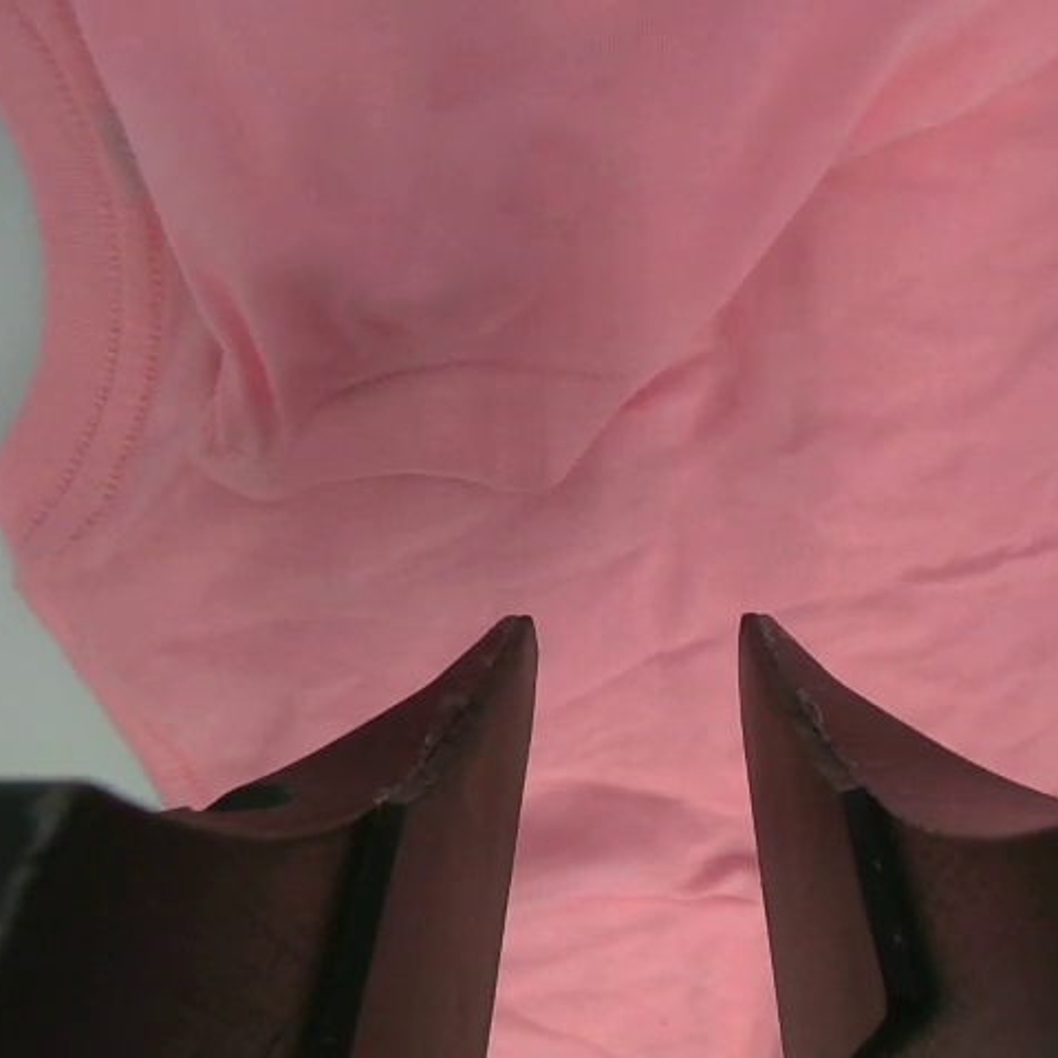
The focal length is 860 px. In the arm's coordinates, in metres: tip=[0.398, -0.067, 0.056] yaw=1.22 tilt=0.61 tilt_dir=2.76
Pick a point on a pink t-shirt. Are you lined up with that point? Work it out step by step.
Pink t-shirt: at (904, 329)
Spot straight below the gripper: (632, 567)
Gap right in the picture ≈ 0.056 m
Gap up in the picture ≈ 0.050 m
Picture right, in the arm's axes = (cos(yaw), sin(yaw)) = (cos(1.22), sin(1.22)) = (0.344, 0.939)
Picture up, in the arm's axes = (-sin(yaw), cos(yaw)) = (-0.939, 0.344)
Move = gap right × picture right + gap up × picture up = 0.056 × (0.344, 0.939) + 0.050 × (-0.939, 0.344) = (-0.028, 0.070) m
Goal = tip + move = (0.398, -0.067) + (-0.028, 0.070) = (0.370, 0.003) m
Distance to move = √((-0.028)² + 0.070²) = 0.075 m
Lined up (within 0.02 m)? 0.075 ≥ 0.02, so no
